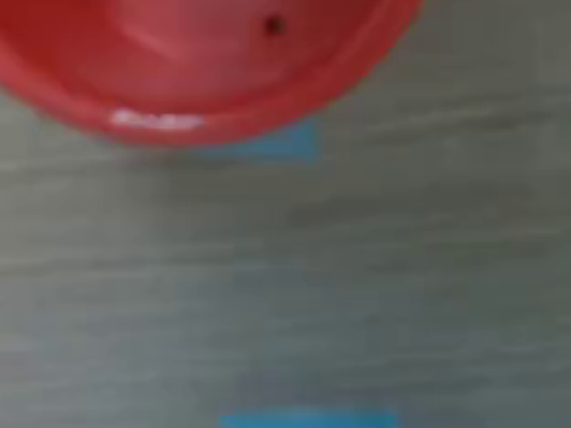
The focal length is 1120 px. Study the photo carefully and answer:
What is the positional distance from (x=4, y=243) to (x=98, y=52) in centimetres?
6.9

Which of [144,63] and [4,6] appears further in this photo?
[144,63]

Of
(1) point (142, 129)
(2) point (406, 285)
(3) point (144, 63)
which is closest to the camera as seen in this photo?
(1) point (142, 129)

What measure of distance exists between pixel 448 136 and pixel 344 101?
0.026 m

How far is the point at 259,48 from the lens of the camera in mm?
255

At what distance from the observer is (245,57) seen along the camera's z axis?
0.255 metres

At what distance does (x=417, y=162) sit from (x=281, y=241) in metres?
0.038

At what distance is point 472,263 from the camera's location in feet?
0.871

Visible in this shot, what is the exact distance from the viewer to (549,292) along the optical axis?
0.868 ft

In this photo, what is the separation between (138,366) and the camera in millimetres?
281

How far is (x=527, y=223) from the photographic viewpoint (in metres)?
0.262

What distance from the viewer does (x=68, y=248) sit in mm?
278

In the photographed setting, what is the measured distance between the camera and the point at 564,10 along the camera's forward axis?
25.2 centimetres

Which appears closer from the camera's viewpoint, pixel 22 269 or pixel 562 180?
pixel 562 180

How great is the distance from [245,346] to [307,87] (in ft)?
0.345

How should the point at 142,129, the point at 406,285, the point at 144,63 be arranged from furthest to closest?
1. the point at 406,285
2. the point at 144,63
3. the point at 142,129

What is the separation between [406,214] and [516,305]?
0.035m

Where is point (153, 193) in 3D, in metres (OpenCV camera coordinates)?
(-0.032, -0.005, 0.272)

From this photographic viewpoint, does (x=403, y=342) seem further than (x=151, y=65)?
Yes

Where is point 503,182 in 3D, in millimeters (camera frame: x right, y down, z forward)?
(51, -7, 261)

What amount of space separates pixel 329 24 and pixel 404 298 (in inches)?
2.69

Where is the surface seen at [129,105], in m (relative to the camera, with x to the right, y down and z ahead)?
(-0.026, -0.018, 0.193)

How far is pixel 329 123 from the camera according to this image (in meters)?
0.264
